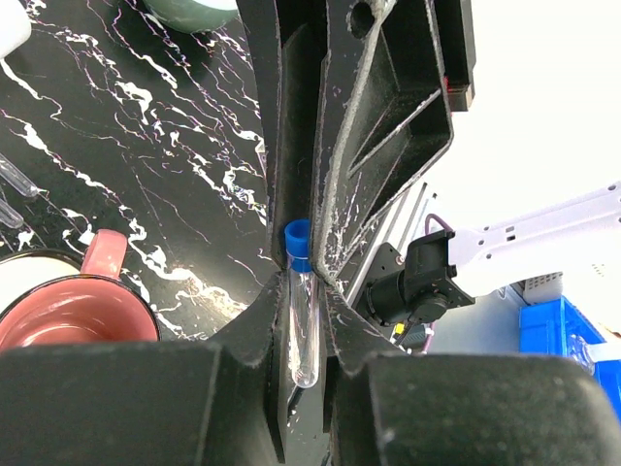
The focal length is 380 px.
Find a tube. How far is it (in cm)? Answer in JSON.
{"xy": [305, 322], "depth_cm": 13.6}
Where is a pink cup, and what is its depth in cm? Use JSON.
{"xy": [84, 308], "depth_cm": 23.5}
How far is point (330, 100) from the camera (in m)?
0.12
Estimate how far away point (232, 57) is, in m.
0.55
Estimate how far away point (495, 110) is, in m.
0.61
